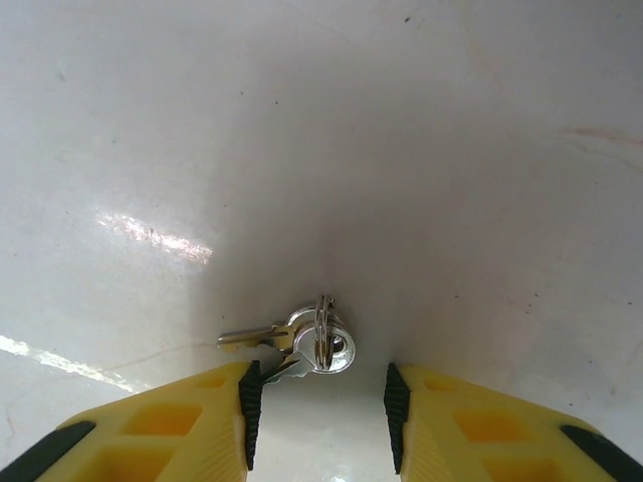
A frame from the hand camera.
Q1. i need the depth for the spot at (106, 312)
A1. Around 93 mm.

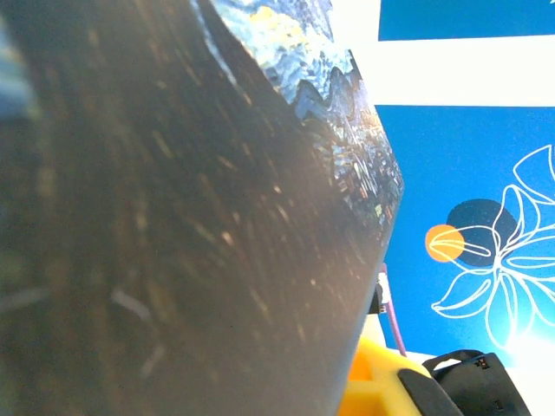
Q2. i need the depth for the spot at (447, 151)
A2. Around 568 mm.

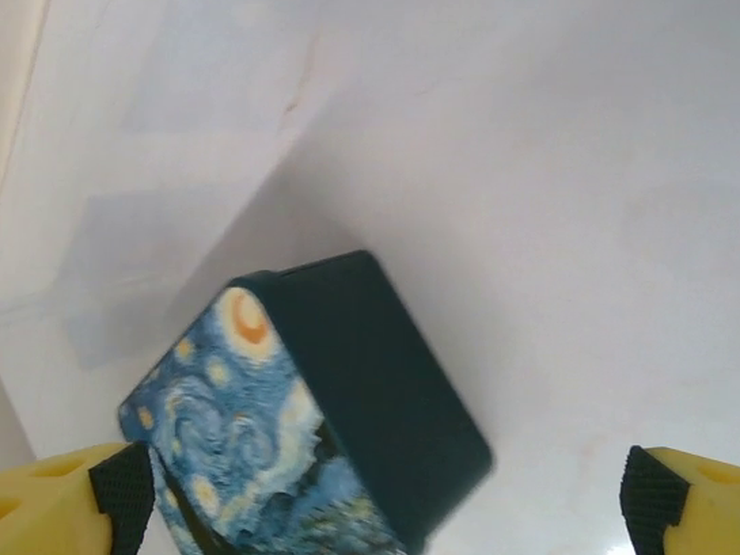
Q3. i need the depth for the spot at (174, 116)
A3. Around 337 mm.

